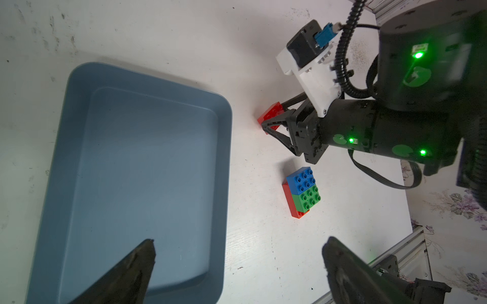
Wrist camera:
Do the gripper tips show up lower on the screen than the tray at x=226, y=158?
Yes.
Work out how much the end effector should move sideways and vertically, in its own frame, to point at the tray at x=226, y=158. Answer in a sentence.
Move the gripper 2.2 centimetres to the left and 3.7 centimetres down.
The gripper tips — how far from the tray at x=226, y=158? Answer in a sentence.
The straight-line distance between the gripper tips and the tray at x=226, y=158 is 16.5 centimetres.
